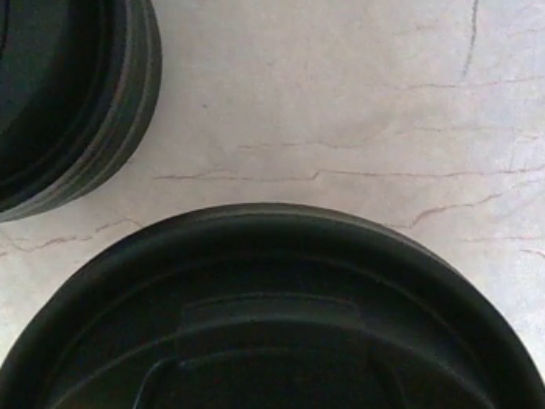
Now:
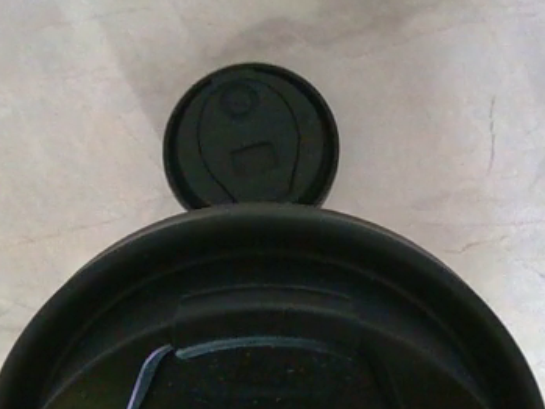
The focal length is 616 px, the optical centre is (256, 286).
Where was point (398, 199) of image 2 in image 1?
[293, 126]
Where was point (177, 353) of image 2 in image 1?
moved
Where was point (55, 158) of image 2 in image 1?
out of view
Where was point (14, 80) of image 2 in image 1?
out of view
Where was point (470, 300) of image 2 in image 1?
on the gripper
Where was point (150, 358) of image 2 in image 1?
moved
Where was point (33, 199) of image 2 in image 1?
out of view
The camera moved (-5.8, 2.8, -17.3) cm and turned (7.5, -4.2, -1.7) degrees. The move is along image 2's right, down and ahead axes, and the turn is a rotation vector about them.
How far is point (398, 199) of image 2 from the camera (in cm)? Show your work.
Match in image 1: (293, 126)
Lens distortion: small
Corrected for the turn = (293, 126) rotated by (-7.5, 4.2, 1.7) degrees = (341, 211)
Shift in x = 341 - 398 = -57 px
Pixels from centre = 341 - 256 = 85 px
Depth = (focal length * move right - pixels from centre * move ahead) / shift = (616 * (-5.8) - 85 * (-17.3)) / (-57) = (-3572.8 - (-1470.5)) / (-57) = -2102.3 / (-57) = 36.9 cm
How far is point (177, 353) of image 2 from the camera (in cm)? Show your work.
Match in image 1: it moved, so can't triangulate
Estimated depth: about 7.3 cm
